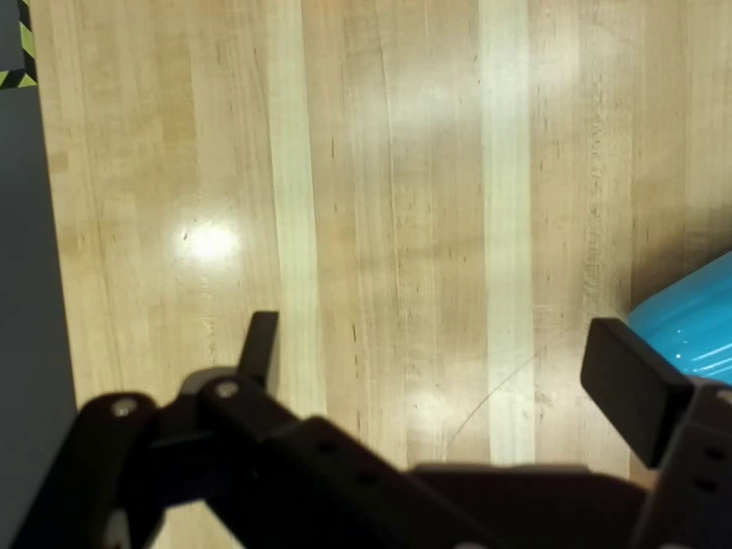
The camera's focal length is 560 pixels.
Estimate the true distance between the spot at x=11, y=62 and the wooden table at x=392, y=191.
approx. 65.3 in
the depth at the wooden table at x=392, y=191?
approx. 13.8 in
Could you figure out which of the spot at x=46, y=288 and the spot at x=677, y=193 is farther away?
the spot at x=46, y=288
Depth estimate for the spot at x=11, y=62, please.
approx. 60.4 in
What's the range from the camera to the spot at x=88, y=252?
approx. 16.0 in
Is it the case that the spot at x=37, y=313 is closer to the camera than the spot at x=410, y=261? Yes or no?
no
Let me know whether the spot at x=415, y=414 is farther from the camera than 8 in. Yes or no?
yes
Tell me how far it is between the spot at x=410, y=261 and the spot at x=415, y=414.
approx. 4.0 in
